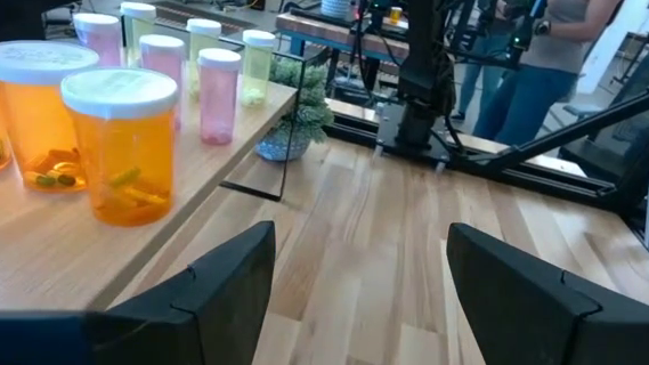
(1) Tell me how far it is between point (621,321) and the orange bottles near (122,139). Report lengths in cm. Roughly is fine. Spell it out.
Solution: Seventeen centimetres
(2) Tell me how far it is between point (290,210) and point (375,276). Report lengths in cm. Roughly is fine. Spell it out.
Solution: Fourteen centimetres
(3) Tell me how far it is between point (262,250) and point (431,331). Report lengths in cm. Roughly is fine. Spell it out.
Solution: Thirty-one centimetres
(4) Tell me how far it is between point (579,325) and point (603,87). Report lengths in cm. Roughly is fine. Spell it out.
Solution: Four hundred fifty-two centimetres
(5) Tell me how far into the scene the orange bottles near (122,139) sits, measured from the camera. Report lengths in cm. Roughly is fine. Spell it out.
Solution: Sixteen centimetres
(6) closer one? point (579,325) / point (262,250)
Solution: Point (579,325)
(7) Estimate depth: point (375,276). Report lengths in cm. Roughly is fine. Spell it out.
Solution: Thirty-nine centimetres
(8) How far is point (603,87) from where the picture was taken (cm)? Roughly is fine. Spell it out.
Solution: Three hundred fifty-three centimetres
